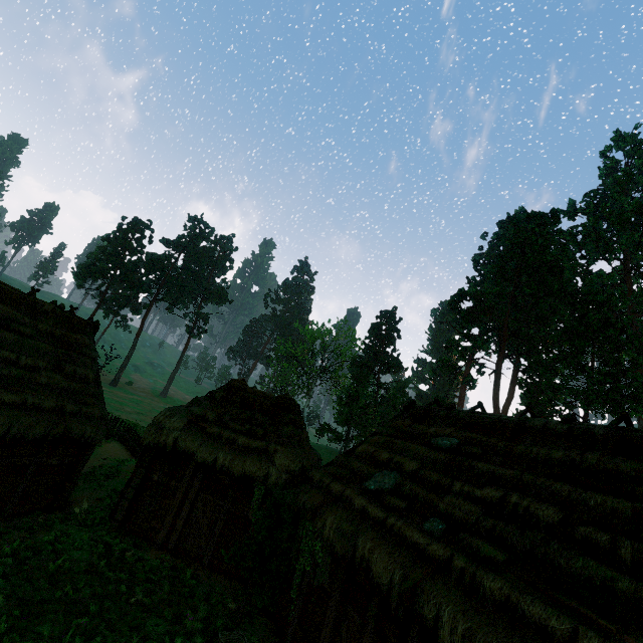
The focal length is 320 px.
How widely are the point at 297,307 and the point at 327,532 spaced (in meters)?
69.0

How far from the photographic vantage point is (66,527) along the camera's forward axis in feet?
37.0

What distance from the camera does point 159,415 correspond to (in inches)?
511

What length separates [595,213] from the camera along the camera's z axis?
164 ft

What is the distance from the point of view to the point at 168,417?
41.7ft

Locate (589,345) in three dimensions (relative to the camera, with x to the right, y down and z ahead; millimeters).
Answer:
(23878, 2106, 28672)

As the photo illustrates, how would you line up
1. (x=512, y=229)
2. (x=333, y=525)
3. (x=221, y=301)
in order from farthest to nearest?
(x=221, y=301) → (x=512, y=229) → (x=333, y=525)

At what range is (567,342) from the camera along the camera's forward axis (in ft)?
108

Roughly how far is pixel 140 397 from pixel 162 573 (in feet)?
164

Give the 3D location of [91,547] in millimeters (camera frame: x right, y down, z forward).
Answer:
(-7397, 7268, 10359)

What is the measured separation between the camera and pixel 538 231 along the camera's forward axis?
121 ft

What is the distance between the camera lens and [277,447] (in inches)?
485

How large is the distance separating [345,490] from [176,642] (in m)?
5.19

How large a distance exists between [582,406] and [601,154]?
161ft

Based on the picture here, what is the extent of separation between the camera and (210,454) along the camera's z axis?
11.9m

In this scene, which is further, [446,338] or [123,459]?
[446,338]

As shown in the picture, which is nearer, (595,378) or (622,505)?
(622,505)

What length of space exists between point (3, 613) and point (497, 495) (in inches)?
452

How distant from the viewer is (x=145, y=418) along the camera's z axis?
123 ft

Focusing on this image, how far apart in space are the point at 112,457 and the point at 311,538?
55.5 feet

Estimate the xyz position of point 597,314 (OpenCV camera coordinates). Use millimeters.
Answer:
(25319, -600, 29516)

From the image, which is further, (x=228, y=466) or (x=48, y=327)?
(x=48, y=327)

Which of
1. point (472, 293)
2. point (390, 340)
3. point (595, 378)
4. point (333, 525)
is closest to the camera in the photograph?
point (333, 525)
